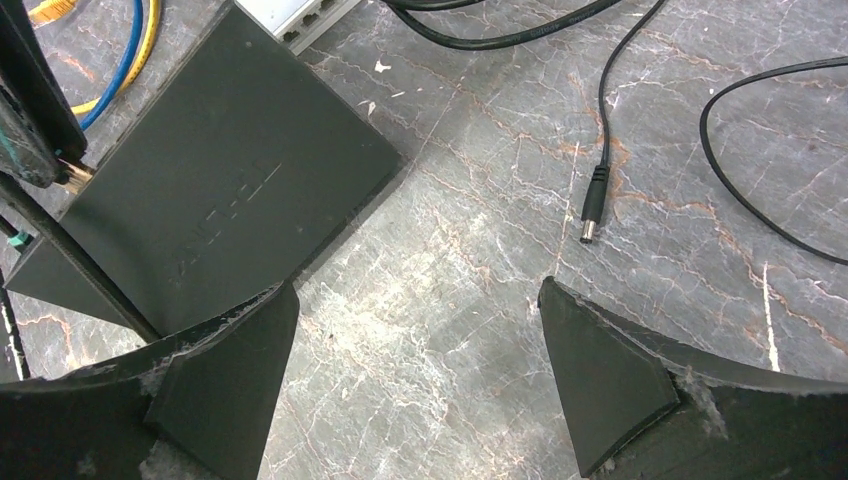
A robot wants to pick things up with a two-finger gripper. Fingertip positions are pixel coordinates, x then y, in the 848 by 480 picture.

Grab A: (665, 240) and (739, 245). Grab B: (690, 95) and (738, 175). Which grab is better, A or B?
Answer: B

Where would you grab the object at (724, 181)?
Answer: [[684, 97], [734, 178]]

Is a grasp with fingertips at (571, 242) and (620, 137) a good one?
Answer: No

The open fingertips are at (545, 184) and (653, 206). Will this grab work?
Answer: Yes

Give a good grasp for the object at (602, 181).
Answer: [[538, 189], [656, 220]]

